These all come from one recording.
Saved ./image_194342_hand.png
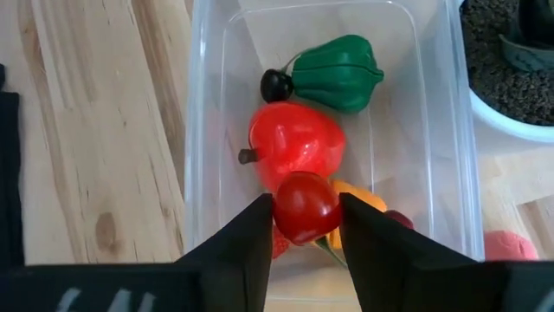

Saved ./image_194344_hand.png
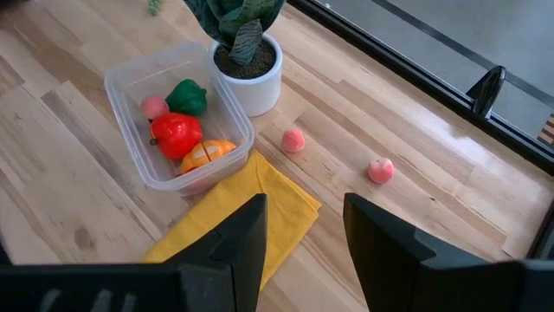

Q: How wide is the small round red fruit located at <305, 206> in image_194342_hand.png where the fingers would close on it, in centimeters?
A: 2.3
